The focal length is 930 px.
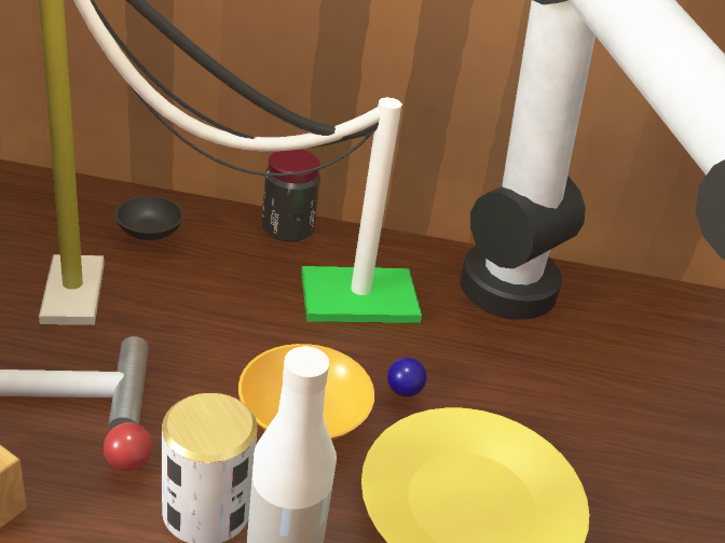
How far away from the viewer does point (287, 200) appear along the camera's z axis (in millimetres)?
1087

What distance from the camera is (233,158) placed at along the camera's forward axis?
4.150 ft

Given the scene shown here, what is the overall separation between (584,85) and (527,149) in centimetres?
8.6

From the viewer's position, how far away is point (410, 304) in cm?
103.6

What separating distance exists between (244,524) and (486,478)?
0.751 ft

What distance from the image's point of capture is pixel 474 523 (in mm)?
815

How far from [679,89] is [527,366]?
1.234 feet

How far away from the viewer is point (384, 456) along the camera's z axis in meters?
0.850

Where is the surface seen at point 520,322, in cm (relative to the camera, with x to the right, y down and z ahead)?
(18.1, 5.9, 105.9)

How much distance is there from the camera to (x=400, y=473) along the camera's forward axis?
846 mm

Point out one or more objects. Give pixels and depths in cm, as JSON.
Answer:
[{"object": "plate", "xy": [470, 483], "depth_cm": 85.2}, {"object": "jar", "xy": [290, 195], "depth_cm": 108.3}, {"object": "bowl", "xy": [149, 217], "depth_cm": 112.6}]

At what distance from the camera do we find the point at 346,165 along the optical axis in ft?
4.093

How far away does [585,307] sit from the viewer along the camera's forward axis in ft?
3.602

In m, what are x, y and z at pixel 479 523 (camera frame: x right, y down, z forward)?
(0.103, 0.222, 0.816)
